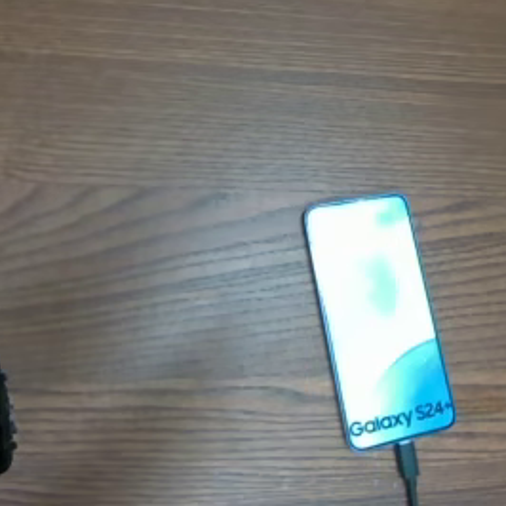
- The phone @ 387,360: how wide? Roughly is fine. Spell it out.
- Seven centimetres
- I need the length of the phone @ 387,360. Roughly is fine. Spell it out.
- Sixteen centimetres
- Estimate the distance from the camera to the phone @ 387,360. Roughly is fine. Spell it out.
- Forty centimetres
